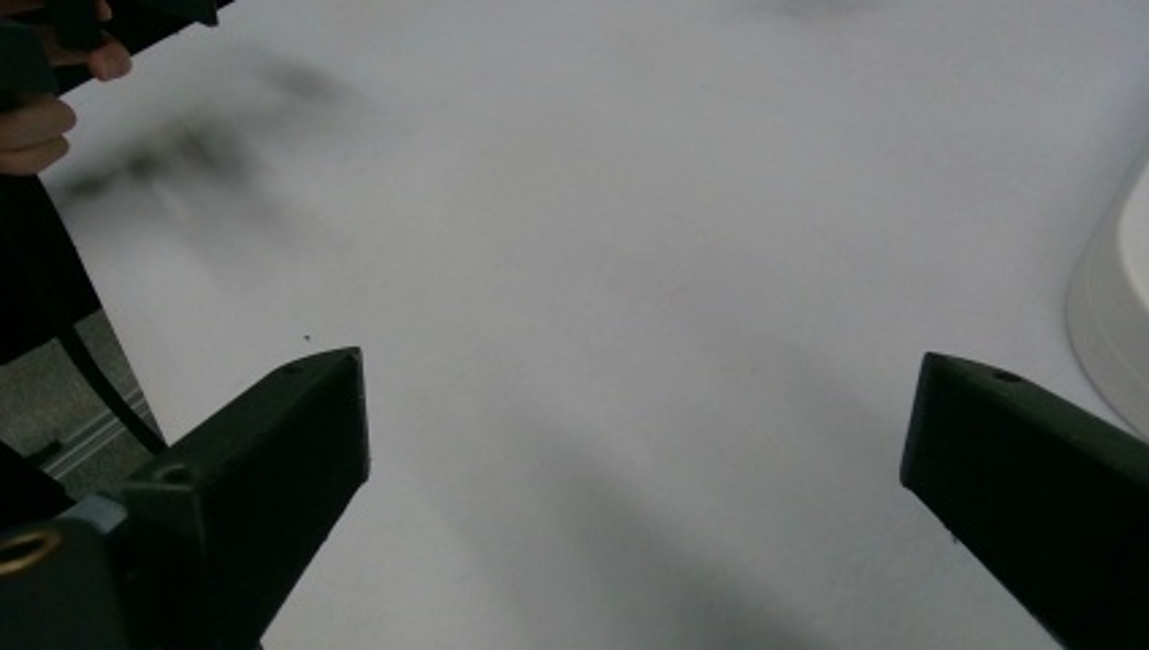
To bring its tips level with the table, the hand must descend 2.5 inches.
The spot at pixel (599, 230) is 0.0 inches above the table.
